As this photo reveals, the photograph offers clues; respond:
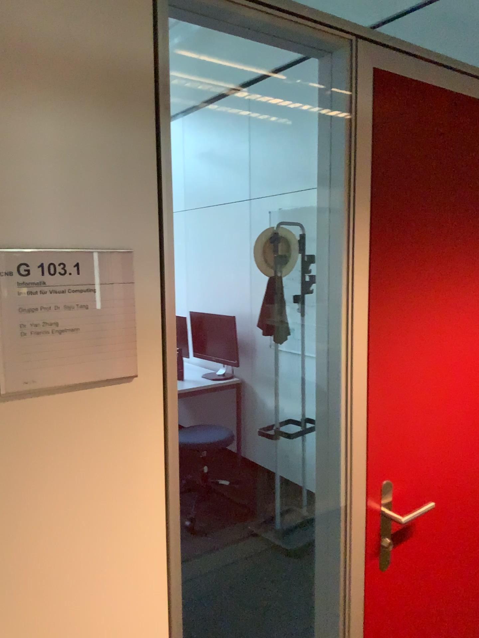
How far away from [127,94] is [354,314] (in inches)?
25.9

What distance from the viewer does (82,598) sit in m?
0.87

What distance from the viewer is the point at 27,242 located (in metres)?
0.78

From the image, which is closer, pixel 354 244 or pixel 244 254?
pixel 354 244

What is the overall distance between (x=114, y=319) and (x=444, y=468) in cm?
104

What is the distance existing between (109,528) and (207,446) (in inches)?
101

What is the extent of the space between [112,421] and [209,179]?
3.92 metres

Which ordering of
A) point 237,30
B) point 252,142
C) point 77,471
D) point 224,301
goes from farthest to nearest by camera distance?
point 224,301 > point 252,142 > point 237,30 > point 77,471

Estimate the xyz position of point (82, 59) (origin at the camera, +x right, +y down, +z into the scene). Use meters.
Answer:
(-0.24, -0.38, 0.80)

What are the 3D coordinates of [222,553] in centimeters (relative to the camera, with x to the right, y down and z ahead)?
(-9, 138, 302)

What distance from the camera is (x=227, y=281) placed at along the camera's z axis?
4.47 m

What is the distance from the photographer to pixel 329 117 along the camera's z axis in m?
1.18

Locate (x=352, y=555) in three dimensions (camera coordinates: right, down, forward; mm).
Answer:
(272, 587, 1274)

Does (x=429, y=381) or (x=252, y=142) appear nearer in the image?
(x=429, y=381)

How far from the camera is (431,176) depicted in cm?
131

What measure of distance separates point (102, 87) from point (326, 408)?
32.7 inches

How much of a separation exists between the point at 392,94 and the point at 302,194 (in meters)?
2.39

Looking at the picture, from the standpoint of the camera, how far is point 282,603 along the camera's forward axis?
259 cm

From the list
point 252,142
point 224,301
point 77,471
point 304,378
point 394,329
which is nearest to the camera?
point 77,471

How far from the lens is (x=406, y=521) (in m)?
1.36

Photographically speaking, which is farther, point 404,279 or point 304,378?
point 304,378

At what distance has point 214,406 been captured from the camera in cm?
438

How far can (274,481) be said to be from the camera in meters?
3.99
